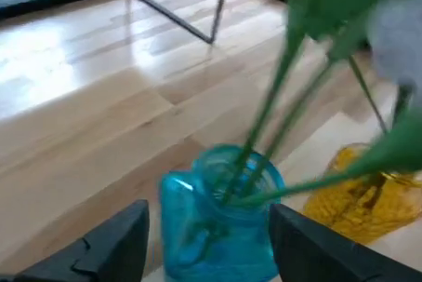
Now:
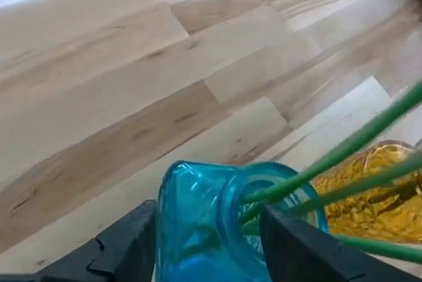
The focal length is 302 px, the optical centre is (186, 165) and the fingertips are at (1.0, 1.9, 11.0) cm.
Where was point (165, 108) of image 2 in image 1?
[160, 161]
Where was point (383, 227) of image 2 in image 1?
[381, 220]
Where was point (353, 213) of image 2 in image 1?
[347, 216]
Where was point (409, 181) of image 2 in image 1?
[375, 170]
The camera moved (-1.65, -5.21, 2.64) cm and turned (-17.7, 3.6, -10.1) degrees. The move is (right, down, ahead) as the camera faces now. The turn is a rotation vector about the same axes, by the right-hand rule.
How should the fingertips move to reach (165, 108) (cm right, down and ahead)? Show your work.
Match in image 1: (160, 161)
Lens distortion: small
Without the rotation = (160, 161) rotated by (17.7, -3.6, 10.1) degrees = (148, 58)
Disparity in y = 58 - 108 = -50 px
Pixels from centre = 58 - 165 = -107 px
Depth = (focal length * move down - pixels from centre * move ahead) / disparity = (302 * (-5.21) - (-107) * 2.64) / (-50) = (-1573.42 - (-282.48)) / (-50) = -1290.94 / (-50) = 25.8 cm
Right of the camera = (x - centre x) * depth / focal length = (165 - 186) * 25.8 / 302 = -1.8 cm
Down from the camera = (y - centre y) * depth / focal length = (108 - 165) * 25.8 / 302 = -4.9 cm
Offset = (right, down, depth) - fingertips = (-1.8, -4.9, 25.8) - (1.0, 1.9, 11.0) = (-2.8, -6.8, 14.8) cm
Between the fingers? no
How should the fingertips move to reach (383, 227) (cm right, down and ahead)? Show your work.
Match in image 1: (381, 220)
Lens distortion: small
Without the rotation = (381, 220) rotated by (17.7, -3.6, 10.1) degrees = (347, 156)
Disparity in y = 156 - 227 = -71 px
Pixels from centre = 156 - 165 = -9 px
Depth = (focal length * move down - pixels from centre * move ahead) / disparity = (302 * (-5.21) - (-9) * 2.64) / (-71) = (-1573.42 - (-23.76)) / (-71) = -1549.66 / (-71) = 21.8 cm
Right of the camera ≈ 14.4 cm
Down from the camera ≈ 4.6 cm
Offset = (right, down, depth) - fingertips = (14.4, 4.6, 21.8) - (1.0, 1.9, 11.0) = (13.4, 2.7, 10.8) cm
Between the fingers? no
